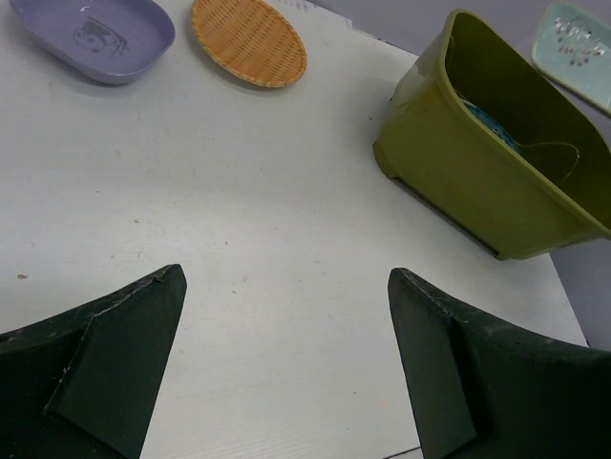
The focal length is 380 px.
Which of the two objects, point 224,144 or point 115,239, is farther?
point 224,144

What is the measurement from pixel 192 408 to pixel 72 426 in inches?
11.18

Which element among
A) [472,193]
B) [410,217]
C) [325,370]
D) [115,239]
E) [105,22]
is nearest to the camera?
[115,239]

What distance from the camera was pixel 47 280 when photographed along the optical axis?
32.0cm

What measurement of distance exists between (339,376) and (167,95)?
38.7cm

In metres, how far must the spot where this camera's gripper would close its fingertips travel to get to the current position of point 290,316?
0.277

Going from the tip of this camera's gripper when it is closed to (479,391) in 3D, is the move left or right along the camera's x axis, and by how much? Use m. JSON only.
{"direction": "right", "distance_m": 0.042}

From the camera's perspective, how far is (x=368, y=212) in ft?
1.759

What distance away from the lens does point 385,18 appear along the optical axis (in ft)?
2.519

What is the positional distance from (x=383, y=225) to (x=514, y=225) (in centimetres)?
20.1

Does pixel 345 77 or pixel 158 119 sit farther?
pixel 345 77

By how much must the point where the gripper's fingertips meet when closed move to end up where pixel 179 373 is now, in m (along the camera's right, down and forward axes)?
(-0.103, 0.111, 0.190)

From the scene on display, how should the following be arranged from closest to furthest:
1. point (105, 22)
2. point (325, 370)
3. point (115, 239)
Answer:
point (115, 239) → point (325, 370) → point (105, 22)

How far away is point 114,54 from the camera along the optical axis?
0.435 meters

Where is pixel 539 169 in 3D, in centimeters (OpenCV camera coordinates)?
(46.8, -12.3, 71.9)

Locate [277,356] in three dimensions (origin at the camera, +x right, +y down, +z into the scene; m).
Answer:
(-0.022, 0.128, 0.390)

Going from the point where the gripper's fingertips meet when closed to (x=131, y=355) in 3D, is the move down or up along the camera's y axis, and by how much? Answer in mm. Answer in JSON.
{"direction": "down", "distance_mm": 18}

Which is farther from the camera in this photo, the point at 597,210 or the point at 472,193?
the point at 597,210

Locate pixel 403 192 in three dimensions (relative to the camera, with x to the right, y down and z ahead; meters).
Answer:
(0.166, -0.064, 0.592)

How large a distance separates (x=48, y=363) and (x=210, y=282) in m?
0.321

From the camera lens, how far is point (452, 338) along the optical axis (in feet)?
0.288

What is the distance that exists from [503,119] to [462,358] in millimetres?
750

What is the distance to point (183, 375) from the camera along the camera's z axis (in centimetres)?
34.1

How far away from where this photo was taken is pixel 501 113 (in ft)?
2.276

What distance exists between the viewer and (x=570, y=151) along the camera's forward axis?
26.78 inches

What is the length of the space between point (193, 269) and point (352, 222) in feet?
0.756

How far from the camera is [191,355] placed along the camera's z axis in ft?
1.153
